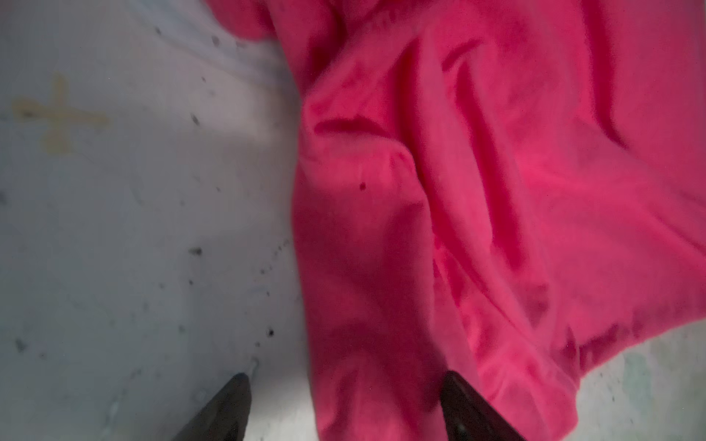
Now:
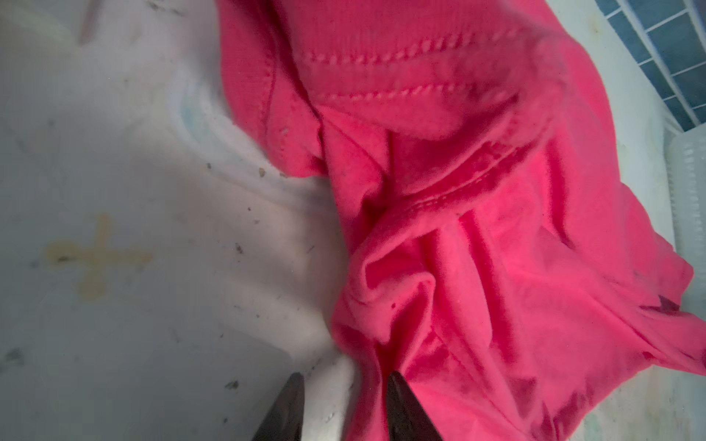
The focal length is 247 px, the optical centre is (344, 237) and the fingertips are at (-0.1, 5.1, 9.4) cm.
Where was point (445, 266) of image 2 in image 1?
[423, 135]
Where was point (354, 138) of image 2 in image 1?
out of view
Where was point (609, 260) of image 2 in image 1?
[681, 169]
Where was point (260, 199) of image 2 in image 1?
[214, 69]
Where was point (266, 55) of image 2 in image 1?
out of view
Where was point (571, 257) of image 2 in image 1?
[621, 154]
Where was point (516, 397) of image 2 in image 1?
[526, 308]
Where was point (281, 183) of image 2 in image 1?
[238, 53]
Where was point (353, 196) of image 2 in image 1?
[298, 36]
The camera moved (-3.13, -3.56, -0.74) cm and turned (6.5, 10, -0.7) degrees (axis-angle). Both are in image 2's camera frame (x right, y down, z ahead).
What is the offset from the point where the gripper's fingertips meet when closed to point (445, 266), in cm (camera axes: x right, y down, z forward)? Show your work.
Same point in image 1: (423, 135)
Lens distortion: small
Corrected for the turn = (423, 135) rotated by (-6.5, -10, 0.7) degrees = (376, 170)
Disparity in y = 170 - 266 = -96 px
Pixels from centre = 170 - 237 = -67 px
Depth = (focal length · move down - pixels from centre · move ahead) / disparity = (247 · (-3.56) - (-67) · (-0.74)) / (-96) = (-879.32 - 49.58) / (-96) = -928.9 / (-96) = 9.7 cm
Right of the camera = (x - centre x) · depth / focal length = (445 - 344) · 9.7 / 247 = 4.0 cm
Down from the camera = (y - centre y) · depth / focal length = (266 - 237) · 9.7 / 247 = 1.1 cm
Offset = (right, down, depth) - fingertips = (4.0, 1.1, 9.7) - (-0.1, 5.1, 9.4) = (4.1, -4.0, 0.3) cm
If I closed now, would that point be between the fingertips? no
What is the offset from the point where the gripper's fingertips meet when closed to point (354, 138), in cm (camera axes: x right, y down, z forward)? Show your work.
Same point in image 1: out of view, so can't triangulate
Depth ≈ 8.1 cm
Right of the camera ≈ 0.3 cm
Down from the camera ≈ -3.0 cm
Offset = (right, down, depth) - fingertips = (0.3, -3.0, 8.1) - (-0.1, 5.1, 9.4) = (0.4, -8.1, -1.3) cm
If I closed now, would that point be between the fingertips? no
